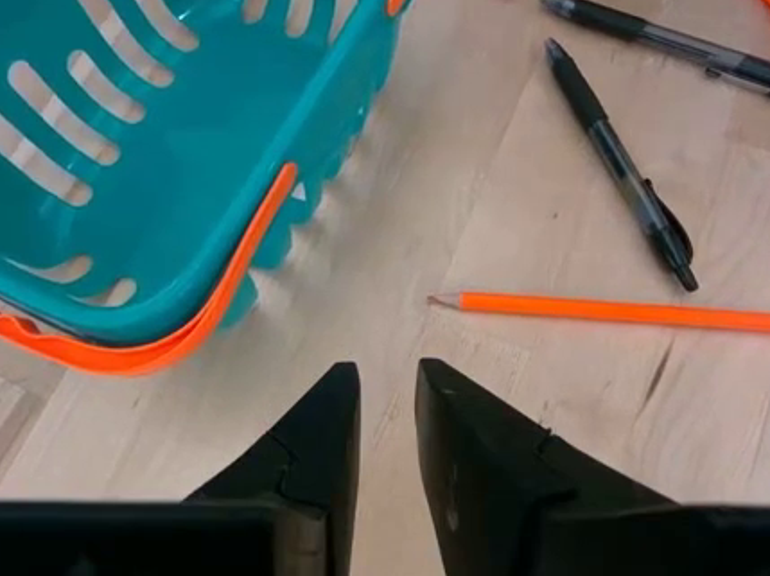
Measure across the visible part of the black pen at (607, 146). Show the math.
True size ≈ 13.1 cm
Endpoints: (548, 55), (697, 283)
Size in the image = √((697 − 548)² + (283 − 55)²) = 272 px
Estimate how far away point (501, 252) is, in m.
0.266
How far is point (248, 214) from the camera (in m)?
0.172
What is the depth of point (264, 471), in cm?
6.6
